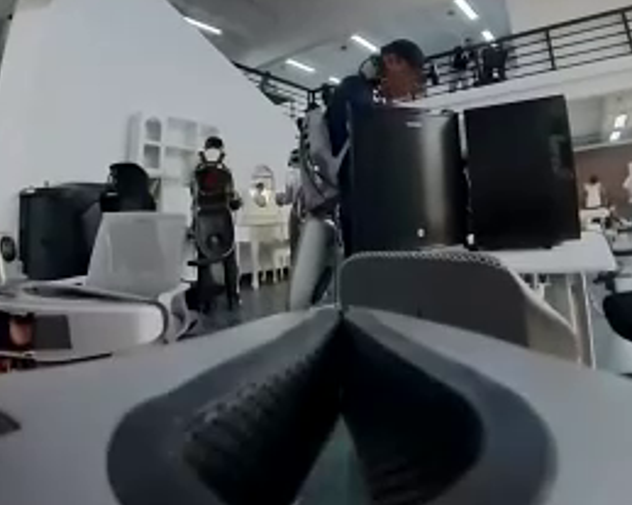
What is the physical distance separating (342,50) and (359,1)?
1.403 metres

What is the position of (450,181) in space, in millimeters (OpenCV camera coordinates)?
(447, -220, 1169)

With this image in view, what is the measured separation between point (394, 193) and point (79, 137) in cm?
304.2

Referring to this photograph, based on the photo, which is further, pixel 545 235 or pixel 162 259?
pixel 162 259

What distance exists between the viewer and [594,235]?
1149 mm

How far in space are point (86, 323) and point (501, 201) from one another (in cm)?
118.6

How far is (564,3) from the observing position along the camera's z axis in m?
4.109

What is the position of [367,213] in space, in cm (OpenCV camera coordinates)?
(14.6, -10.8, 105.1)

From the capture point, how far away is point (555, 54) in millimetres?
4436

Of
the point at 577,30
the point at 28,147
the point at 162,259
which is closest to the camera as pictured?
the point at 162,259

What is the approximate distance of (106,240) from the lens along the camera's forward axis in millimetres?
1665

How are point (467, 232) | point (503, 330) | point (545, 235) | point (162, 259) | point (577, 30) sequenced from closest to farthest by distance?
point (503, 330) < point (545, 235) < point (467, 232) < point (162, 259) < point (577, 30)

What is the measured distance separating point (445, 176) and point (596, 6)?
5665mm

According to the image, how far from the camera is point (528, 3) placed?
14.775 ft

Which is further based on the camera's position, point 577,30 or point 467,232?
point 577,30

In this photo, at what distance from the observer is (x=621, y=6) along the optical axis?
11.645 feet

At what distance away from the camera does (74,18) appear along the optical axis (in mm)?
2554

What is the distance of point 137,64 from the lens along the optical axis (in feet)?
10.642

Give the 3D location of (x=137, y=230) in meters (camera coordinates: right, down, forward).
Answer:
(-0.829, -0.070, 1.673)

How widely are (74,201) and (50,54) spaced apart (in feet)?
5.022

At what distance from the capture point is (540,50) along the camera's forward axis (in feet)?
15.083

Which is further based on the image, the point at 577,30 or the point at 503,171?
the point at 577,30

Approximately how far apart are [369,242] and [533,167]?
0.577 m
